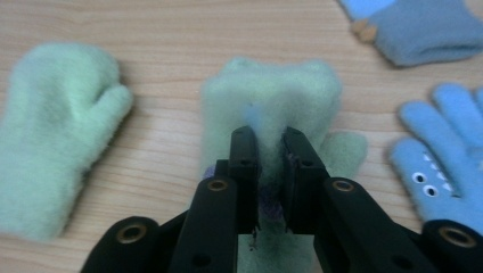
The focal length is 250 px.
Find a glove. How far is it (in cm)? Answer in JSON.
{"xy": [423, 31], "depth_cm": 14.2}
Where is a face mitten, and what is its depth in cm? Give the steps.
Pixel: (70, 101)
Edge pixels: (40, 240), (80, 45)
Apparent size = √((80 - 40)² + (240 - 45)²) = 199 px
Actual size ≈ 10.8 cm
Distance = focal length × actual size / apparent size = 250 × 10.8 / 199 = 13.6 cm
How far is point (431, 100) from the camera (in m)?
0.142
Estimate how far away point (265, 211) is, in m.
0.083
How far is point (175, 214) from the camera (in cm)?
12.6
